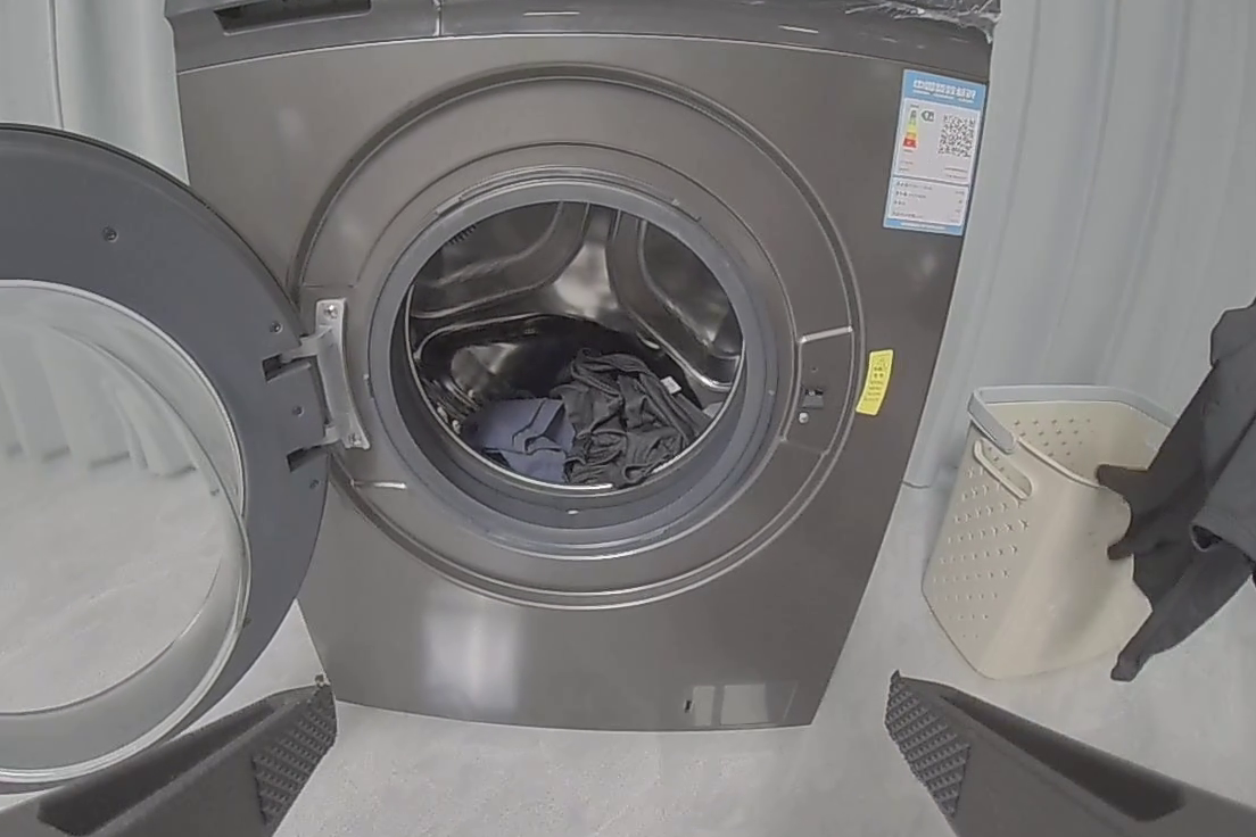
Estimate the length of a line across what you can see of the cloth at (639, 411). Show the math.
Actual size ≈ 14.0 cm
Endpoints: (572, 423), (693, 402)
Size in pixels = √((693 − 572)² + (423 − 402)²) = 123 px
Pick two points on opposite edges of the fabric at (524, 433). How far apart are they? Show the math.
Actual size ≈ 11.9 cm
Endpoints: (469, 420), (571, 445)
Size in pixels = √((571 − 469)² + (445 − 420)²) = 105 px
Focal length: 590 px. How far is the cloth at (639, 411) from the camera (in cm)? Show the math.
Distance from the camera = focal length × actual size / size in pixels = 590 × 14.0 / 123 = 67.2 cm
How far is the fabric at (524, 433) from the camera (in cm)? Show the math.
Distance from the camera = focal length × actual size / size in pixels = 590 × 11.9 / 105 = 66.9 cm
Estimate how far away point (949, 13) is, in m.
0.307
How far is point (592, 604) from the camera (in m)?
0.546
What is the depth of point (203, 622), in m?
0.351
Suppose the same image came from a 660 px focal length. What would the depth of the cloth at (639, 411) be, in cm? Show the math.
Distance from the camera = focal length × actual size / size in pixels = 660 × 14.0 / 123 = 75.1 cm
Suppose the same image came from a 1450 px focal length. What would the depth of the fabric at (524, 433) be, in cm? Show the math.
Distance from the camera = focal length × actual size / size in pixels = 1450 × 11.9 / 105 = 164.3 cm
